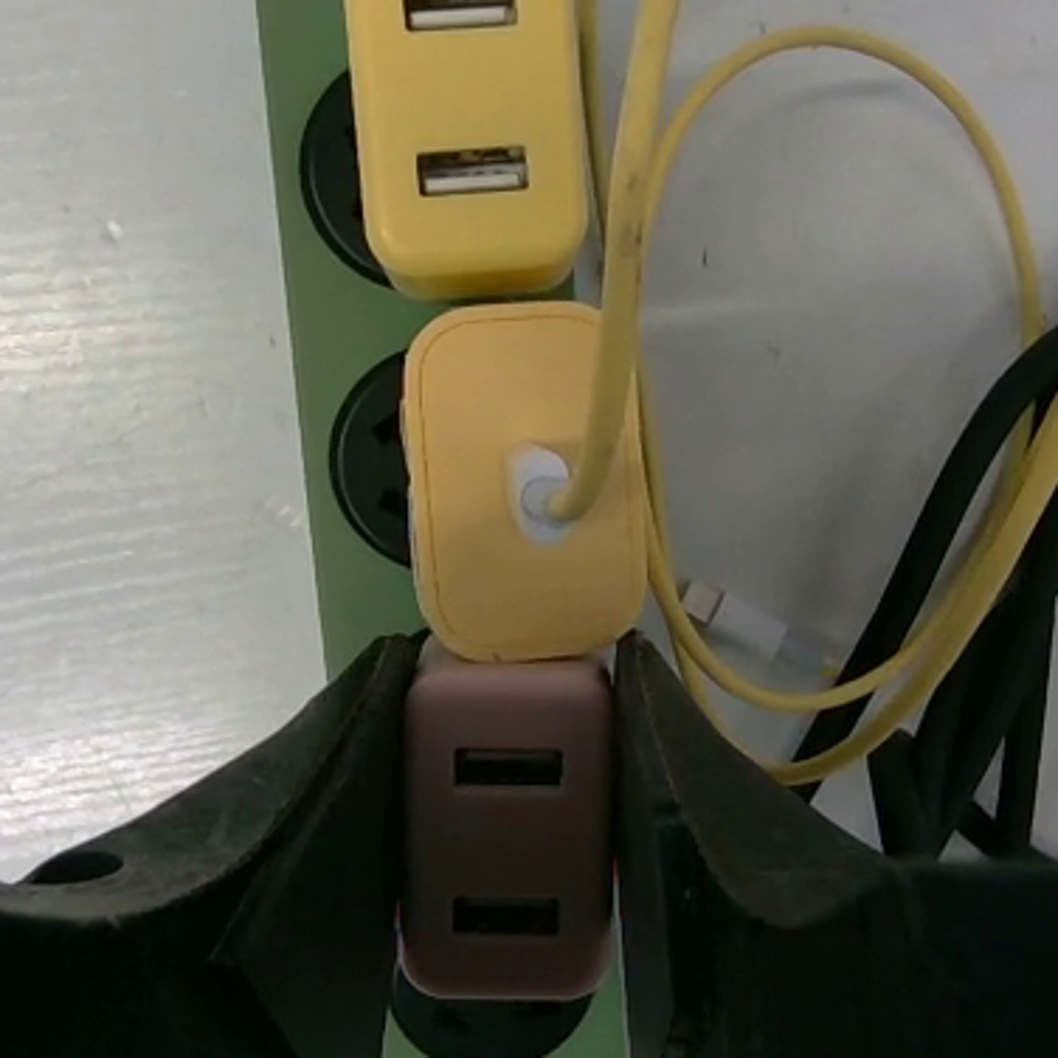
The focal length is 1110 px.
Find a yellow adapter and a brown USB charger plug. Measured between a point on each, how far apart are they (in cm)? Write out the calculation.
Yellow adapter: pixel (462, 35), depth ≈ 12.1 cm
Brown USB charger plug: pixel (507, 744), depth ≈ 12.6 cm
Gap in the image plane ≈ 7.9 cm
Depth gap = 12.6 - 12.1 = 0.5 cm
Distance = √(gap in the image plane² + depth gap²) = √(7.9² + 0.5²) = 7.9 cm
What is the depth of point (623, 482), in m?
0.127
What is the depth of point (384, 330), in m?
0.167
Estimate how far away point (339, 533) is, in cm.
17.5
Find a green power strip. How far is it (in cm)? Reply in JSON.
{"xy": [350, 322], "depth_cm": 16.9}
